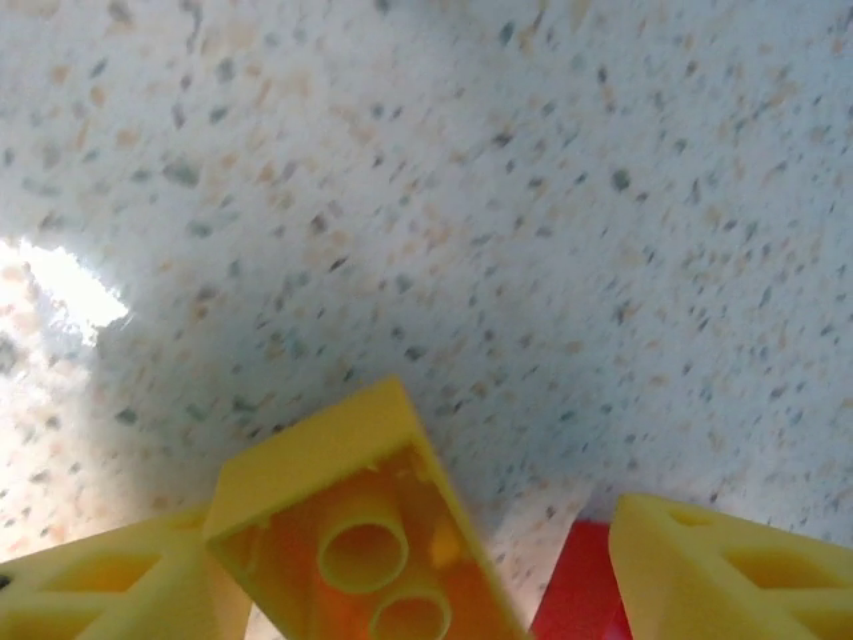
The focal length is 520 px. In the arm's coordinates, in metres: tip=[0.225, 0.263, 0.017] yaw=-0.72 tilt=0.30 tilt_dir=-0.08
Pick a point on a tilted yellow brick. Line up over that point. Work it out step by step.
Tilted yellow brick: pixel (353, 534)
Going straight down, the gripper lands at: (436, 519)
Offset right in the image ~ -0.015 m
Offset up in the image ~ 0.008 m, ignoring height (the point only appears below the landing spot because of the viewpoint)
Image right, in the arm's axes = (cos(yaw), sin(yaw)) = (cos(-0.72), sin(-0.72)) = (0.752, -0.659)
Image up, in the arm's axes = (-sin(yaw), cos(yaw)) = (0.659, 0.752)
Move = offset right * image right + offset up * image up = -0.015 * (0.752, -0.659) + 0.008 * (0.659, 0.752) = (-0.006, 0.016) m
New position = tip + move = (0.225, 0.263) + (-0.006, 0.016) = (0.219, 0.279) m
Distance to move = sqrt((-0.006)**2 + 0.016**2) = 0.017 m
Lined up before the move (within 0.02 m)? 0.017 < 0.02, so yes
